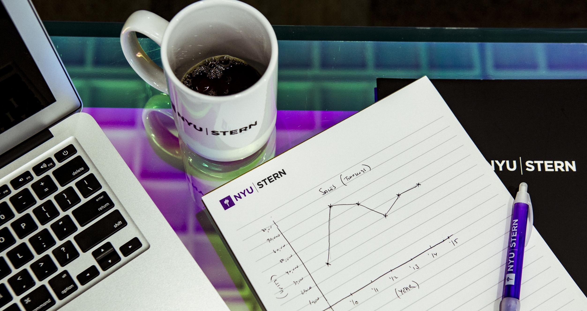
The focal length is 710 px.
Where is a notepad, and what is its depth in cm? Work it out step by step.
Position in the image: (382, 218)
Opposite edges: (203, 197), (543, 241)
Size in the image = sqrt((543 - 203)**2 + (241 - 197)**2) = 343 px
Real size ~ 26.0 cm
Distance = focal length * real size / size in the image = 710 * 26.0 / 343 = 53.8 cm
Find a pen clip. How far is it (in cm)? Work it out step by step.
Position in the image: (529, 220)
Opposite edges: (526, 245), (529, 194)
Size in the image = sqrt((529 - 526)**2 + (245 - 194)**2) = 51 px
Real size ~ 3.8 cm
Distance = focal length * real size / size in the image = 710 * 3.8 / 51 = 52.9 cm
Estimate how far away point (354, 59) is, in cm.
64.9
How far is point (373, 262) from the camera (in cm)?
52.9
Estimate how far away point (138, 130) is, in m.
0.620
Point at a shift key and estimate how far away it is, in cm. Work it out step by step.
Position in the image: (100, 230)
Opposite edges: (77, 245), (122, 216)
Size in the image = sqrt((122 - 77)**2 + (245 - 216)**2) = 54 px
Real size ~ 3.9 cm
Distance = focal length * real size / size in the image = 710 * 3.9 / 54 = 51.3 cm
